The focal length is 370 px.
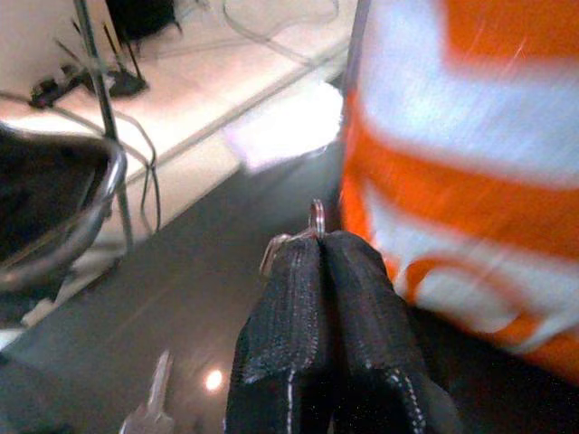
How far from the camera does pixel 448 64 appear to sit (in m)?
0.121

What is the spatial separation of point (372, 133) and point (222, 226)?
0.359 feet

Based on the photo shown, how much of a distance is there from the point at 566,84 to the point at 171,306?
185 millimetres

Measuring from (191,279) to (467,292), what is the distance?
138 millimetres

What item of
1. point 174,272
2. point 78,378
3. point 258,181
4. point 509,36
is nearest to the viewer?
point 509,36

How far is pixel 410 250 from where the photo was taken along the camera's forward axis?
0.165 metres

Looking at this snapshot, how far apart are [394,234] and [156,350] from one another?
126mm

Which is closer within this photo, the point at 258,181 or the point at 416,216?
the point at 416,216

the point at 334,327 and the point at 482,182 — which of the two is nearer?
the point at 334,327

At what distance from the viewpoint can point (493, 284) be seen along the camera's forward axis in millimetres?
145

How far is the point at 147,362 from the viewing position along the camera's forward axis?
0.171 metres

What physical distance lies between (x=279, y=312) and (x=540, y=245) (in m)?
0.107

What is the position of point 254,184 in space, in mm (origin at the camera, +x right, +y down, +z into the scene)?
(-24, -19, 248)

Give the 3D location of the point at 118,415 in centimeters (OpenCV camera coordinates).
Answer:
(-7.4, 8.7, 15.6)

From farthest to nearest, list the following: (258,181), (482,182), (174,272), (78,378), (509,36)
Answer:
(258,181) → (174,272) → (78,378) → (482,182) → (509,36)

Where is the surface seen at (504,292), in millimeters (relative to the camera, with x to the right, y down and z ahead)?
(84, 31, 144)

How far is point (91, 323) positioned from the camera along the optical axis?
185 millimetres

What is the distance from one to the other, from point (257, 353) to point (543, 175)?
0.348 feet

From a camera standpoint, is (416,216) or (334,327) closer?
(334,327)

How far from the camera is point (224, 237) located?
0.220 metres

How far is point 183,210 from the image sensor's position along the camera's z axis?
0.237 m

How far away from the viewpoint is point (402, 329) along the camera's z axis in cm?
6.2

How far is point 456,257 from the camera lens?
150 millimetres
